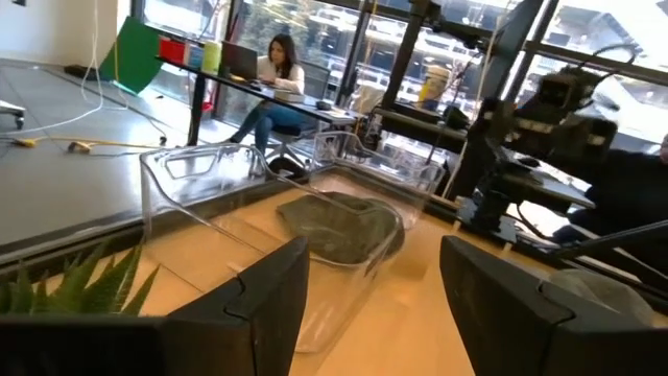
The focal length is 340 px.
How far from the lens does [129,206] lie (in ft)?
6.458

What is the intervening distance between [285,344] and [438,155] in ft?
3.960

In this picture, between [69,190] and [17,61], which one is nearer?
[69,190]

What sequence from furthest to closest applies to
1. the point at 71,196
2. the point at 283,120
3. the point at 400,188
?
1. the point at 283,120
2. the point at 71,196
3. the point at 400,188

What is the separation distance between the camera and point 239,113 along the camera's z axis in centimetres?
387.9

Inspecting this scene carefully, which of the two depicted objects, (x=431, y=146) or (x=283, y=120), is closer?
(x=431, y=146)

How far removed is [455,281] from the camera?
3.47 inches

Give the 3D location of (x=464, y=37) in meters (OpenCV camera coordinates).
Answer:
(0.485, -0.582, 1.270)

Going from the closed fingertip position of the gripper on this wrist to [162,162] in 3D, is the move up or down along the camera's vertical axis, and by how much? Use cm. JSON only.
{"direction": "up", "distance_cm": 5.0}

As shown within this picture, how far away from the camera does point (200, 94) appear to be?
2.824 meters

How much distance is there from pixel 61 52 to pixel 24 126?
187.6cm

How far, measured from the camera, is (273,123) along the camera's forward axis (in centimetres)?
309.9

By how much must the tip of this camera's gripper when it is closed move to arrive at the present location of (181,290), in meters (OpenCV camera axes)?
(-0.163, 0.079, 0.220)

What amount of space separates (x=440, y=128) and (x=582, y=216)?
0.665 m

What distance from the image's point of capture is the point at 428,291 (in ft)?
1.516

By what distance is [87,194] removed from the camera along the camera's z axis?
1.935 metres

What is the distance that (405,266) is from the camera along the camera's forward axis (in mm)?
510

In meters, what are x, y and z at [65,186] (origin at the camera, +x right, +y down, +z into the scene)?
(-1.584, -0.026, 1.949)

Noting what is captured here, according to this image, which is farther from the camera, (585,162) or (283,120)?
(283,120)

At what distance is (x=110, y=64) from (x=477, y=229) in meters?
4.774

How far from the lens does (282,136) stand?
324.2cm

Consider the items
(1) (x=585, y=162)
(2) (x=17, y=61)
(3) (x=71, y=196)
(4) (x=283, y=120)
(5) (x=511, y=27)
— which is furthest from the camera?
(2) (x=17, y=61)

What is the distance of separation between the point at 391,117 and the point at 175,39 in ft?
6.534

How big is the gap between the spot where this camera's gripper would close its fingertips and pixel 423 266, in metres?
0.446

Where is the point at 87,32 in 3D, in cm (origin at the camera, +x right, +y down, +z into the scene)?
(-291.8, -184.5, 390.3)

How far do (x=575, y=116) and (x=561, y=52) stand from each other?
2968 millimetres

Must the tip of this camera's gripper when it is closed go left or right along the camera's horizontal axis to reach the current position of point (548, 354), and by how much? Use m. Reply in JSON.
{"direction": "right", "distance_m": 0.025}
